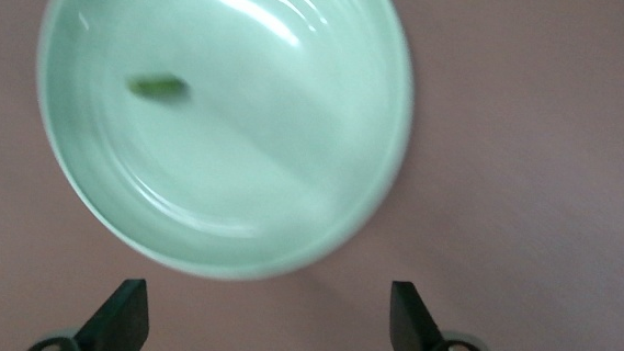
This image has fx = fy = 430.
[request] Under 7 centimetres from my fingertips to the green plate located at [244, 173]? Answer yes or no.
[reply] No.
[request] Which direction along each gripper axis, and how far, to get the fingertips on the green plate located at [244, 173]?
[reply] 1.9 centimetres left, 3.8 centimetres up, 8.6 centimetres forward.
